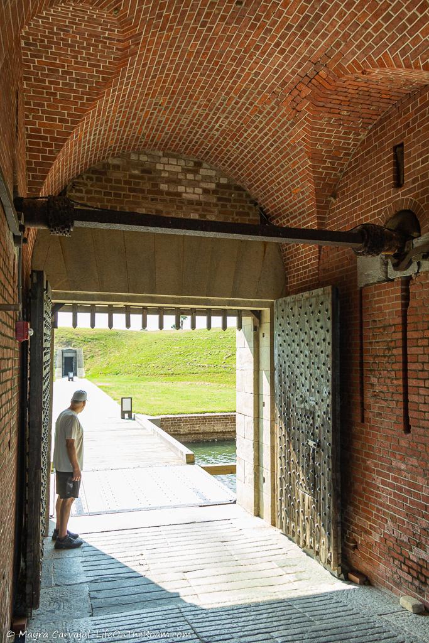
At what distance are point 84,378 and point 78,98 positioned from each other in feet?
133

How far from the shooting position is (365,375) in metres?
5.20

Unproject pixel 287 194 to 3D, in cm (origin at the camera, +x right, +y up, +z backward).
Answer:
(93, 160, -627)

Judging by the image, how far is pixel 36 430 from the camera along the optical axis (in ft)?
14.7

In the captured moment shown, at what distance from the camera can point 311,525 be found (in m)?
5.67

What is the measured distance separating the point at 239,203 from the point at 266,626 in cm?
503

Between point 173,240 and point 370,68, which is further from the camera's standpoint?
point 173,240

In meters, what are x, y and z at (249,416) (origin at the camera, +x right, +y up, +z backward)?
(0.54, -1.46, -7.59)

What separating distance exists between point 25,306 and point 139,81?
99.1 inches

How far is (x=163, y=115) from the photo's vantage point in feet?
19.1

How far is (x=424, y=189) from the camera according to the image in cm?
441

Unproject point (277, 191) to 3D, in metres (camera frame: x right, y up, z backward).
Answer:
(0.81, 1.68, -6.38)

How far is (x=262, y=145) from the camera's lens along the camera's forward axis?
602cm

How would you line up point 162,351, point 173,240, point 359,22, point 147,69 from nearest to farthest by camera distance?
point 359,22 → point 147,69 → point 173,240 → point 162,351

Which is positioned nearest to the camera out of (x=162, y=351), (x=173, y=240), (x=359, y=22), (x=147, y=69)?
(x=359, y=22)

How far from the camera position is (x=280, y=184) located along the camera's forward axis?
6.24 m

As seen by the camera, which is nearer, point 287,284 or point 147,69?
point 147,69

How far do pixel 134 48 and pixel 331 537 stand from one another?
520cm

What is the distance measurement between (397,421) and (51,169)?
4.21 meters

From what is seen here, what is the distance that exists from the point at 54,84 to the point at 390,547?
5299 millimetres

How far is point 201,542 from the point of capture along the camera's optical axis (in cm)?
610

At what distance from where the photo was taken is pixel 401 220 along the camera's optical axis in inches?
182

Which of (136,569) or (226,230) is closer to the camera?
(226,230)
